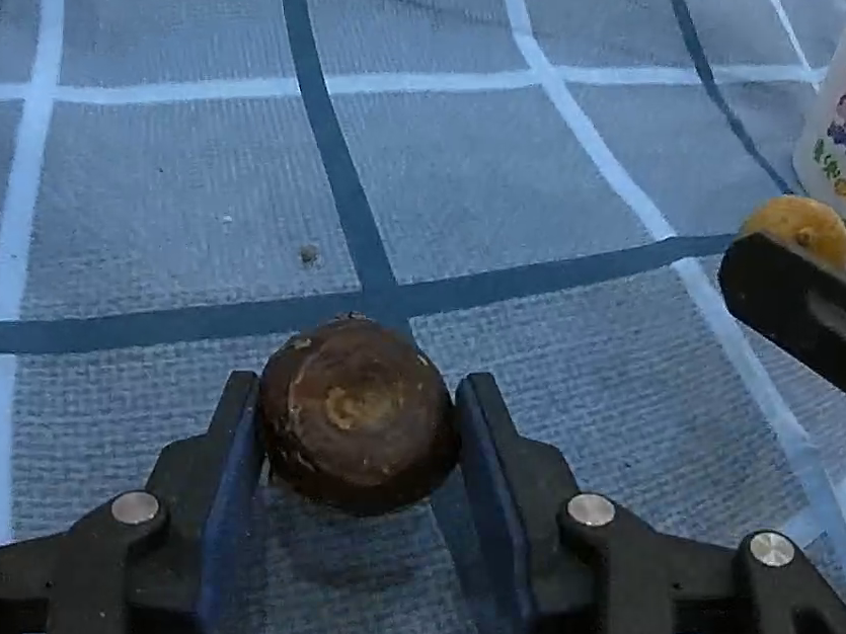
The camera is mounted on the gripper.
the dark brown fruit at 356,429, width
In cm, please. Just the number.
3.4
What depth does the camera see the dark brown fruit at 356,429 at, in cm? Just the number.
10.3
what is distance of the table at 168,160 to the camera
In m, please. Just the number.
0.196
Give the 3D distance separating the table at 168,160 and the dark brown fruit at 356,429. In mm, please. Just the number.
125
